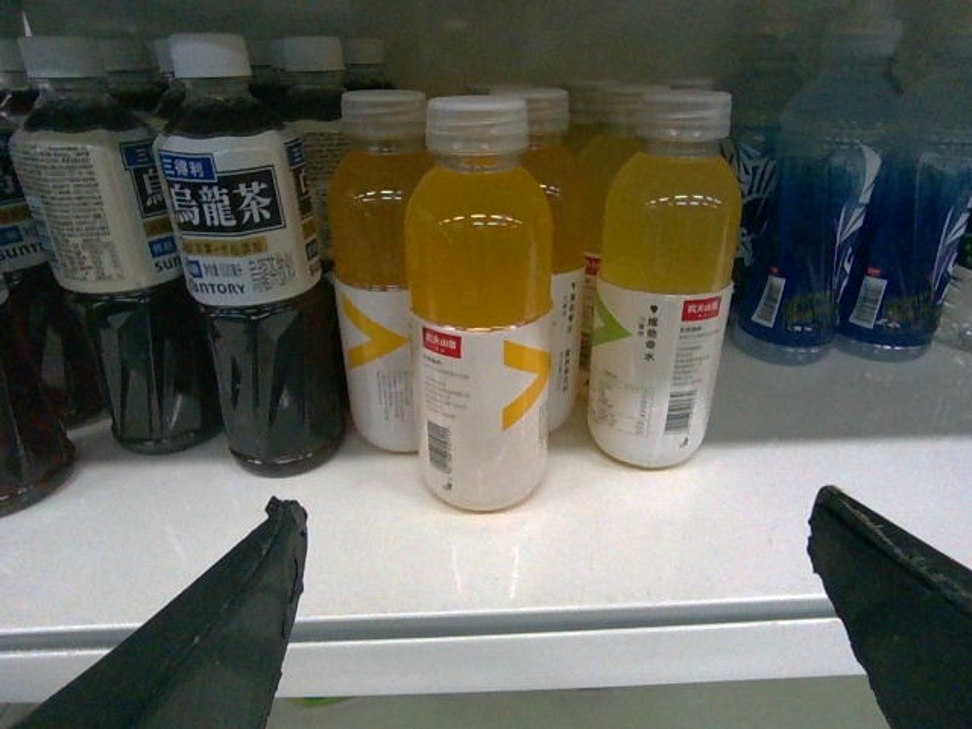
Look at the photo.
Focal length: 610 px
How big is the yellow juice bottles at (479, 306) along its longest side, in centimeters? 18.1 centimeters
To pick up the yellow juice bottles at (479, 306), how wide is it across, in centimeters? 6.0 centimeters
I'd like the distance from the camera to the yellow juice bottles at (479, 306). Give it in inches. 9.6 inches
